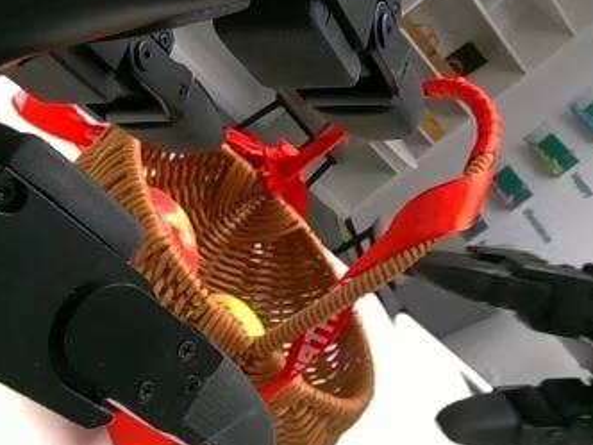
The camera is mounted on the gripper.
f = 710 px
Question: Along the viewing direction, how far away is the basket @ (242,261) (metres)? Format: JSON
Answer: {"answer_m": 0.431}

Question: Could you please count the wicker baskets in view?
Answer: There is one wicker basket in view.

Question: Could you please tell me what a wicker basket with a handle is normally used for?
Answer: It is normally used for holding and carrying things such as fruit or gifts.

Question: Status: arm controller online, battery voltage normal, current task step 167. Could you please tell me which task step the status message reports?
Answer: The status message reports task step 167.

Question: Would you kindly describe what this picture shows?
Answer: Black robotic gripper parts surround a brown wicker basket with a red ribbon on its handle and a red item and a yellow item inside, with white shelves and a wall in the background.

